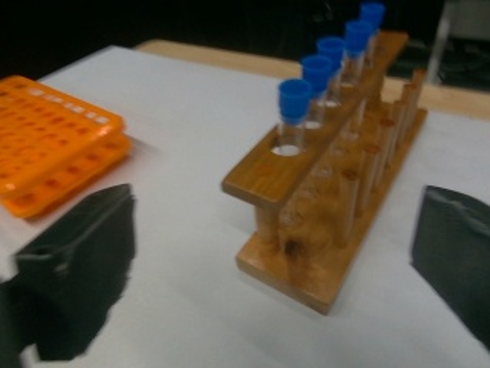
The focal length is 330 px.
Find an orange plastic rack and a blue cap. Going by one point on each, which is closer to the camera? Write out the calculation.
Orange plastic rack: at (34, 141), depth: about 30.6 cm
Blue cap: at (296, 89), depth: about 16.8 cm
Compare the depths: 16.8 < 30.6
Closer: blue cap
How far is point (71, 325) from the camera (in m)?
0.06
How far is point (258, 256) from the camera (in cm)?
22.4
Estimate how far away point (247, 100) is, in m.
0.42
